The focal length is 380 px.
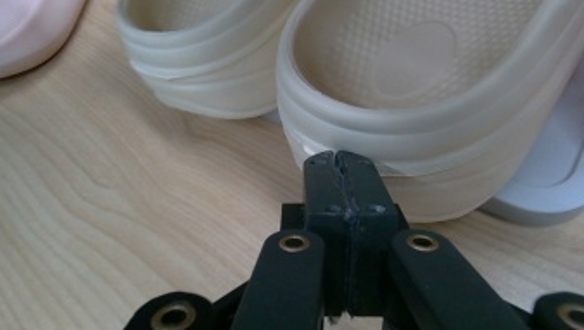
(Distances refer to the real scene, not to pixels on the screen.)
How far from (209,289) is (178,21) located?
115 mm

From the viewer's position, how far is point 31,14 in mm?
259

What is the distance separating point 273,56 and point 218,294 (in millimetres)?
97

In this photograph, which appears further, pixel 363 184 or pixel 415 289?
pixel 363 184

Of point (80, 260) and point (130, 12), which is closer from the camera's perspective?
point (130, 12)

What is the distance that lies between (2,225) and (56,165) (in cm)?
4.0

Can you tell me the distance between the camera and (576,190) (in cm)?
12.1

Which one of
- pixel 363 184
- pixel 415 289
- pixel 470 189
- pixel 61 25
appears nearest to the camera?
pixel 415 289

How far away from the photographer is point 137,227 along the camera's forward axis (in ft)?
0.586

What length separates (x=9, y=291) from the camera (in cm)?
18.1

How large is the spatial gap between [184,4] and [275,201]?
0.097m

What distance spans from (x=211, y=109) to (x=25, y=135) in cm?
15.2

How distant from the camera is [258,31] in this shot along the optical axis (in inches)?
5.50

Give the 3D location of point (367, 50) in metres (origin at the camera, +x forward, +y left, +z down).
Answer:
(0.136, -0.027, -0.042)

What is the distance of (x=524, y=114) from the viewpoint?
9.8 cm

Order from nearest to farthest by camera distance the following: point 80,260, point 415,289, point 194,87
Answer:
point 415,289, point 194,87, point 80,260

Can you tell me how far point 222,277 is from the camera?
6.07 inches

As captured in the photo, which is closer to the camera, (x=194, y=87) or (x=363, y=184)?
(x=363, y=184)

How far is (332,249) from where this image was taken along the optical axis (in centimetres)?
7.7

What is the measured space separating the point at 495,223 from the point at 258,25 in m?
0.114

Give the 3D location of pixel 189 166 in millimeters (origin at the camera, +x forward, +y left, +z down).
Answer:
(189, 51, 1)

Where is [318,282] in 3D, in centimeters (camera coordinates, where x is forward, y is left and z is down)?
(6.2, -0.4, 1.9)

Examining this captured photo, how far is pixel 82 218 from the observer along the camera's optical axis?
19.1 cm
